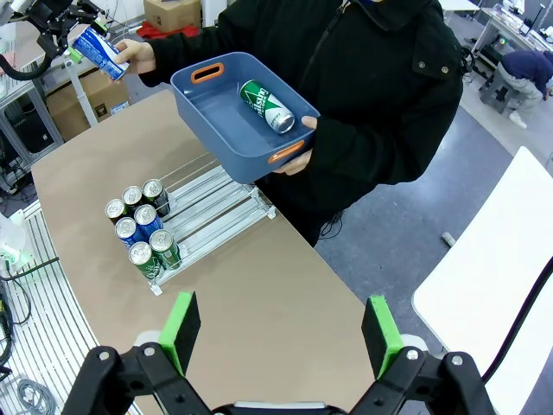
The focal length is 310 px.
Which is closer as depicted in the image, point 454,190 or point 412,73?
point 412,73

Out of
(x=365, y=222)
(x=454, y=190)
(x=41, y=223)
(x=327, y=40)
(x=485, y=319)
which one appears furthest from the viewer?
(x=454, y=190)

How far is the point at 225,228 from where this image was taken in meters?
0.81

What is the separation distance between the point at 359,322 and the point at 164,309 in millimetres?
481

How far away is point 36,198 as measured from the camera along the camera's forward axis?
67.14 inches

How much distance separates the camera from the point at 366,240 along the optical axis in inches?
72.99

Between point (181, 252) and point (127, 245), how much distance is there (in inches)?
5.64

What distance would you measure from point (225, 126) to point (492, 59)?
4.61 meters

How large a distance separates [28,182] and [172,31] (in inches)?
77.97

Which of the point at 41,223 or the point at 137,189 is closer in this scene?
the point at 137,189

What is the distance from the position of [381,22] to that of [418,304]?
0.70 m

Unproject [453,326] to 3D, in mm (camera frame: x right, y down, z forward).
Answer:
(506, 313, 743)

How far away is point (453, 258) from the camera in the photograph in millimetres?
845

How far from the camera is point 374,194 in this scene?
2022 mm

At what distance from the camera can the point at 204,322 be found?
2.279 ft

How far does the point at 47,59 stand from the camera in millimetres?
455

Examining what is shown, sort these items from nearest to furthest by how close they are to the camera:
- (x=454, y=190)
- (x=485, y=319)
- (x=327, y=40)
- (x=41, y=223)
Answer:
1. (x=327, y=40)
2. (x=485, y=319)
3. (x=41, y=223)
4. (x=454, y=190)

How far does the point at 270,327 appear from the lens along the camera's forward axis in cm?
70.5

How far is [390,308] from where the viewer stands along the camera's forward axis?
167.1 cm

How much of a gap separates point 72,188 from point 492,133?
11.351 feet

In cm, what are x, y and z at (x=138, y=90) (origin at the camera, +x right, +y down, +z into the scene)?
(-113.6, -104.5, 226.3)

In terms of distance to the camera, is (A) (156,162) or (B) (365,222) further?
(B) (365,222)

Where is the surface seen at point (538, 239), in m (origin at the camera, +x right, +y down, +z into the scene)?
(1.053, 0.095, 0.915)
